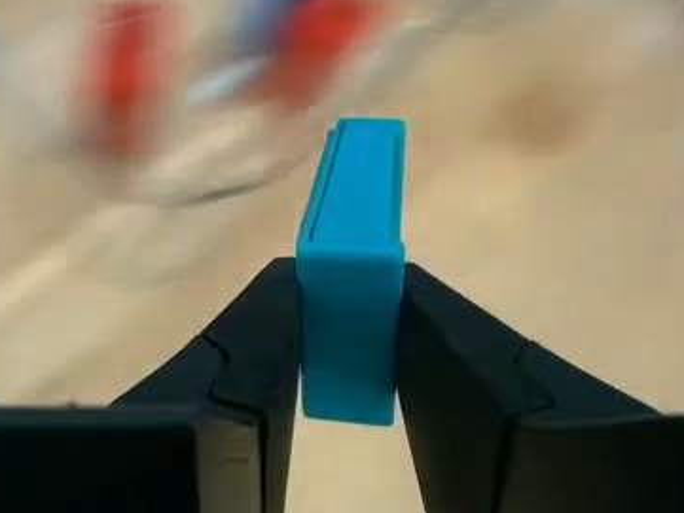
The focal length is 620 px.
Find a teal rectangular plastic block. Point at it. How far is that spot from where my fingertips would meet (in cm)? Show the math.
Where the fingertips would meet: at (341, 287), depth ≈ 11.0 cm
Teal rectangular plastic block: at (351, 265), depth ≈ 8.8 cm
Ahead = object depth − fingertip depth = 8.8 − 11.0 = -2.2 cm
Right of the fingertips ≈ 0.0 cm
Down from the fingertips ≈ -0.7 cm
Distance = √(ahead² + right² + down²) = √((-2.2)² + 0.0² + (-0.7)²) = 2.3 cm
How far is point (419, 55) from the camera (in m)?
0.376
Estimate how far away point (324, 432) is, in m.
0.251
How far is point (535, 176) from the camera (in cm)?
35.6
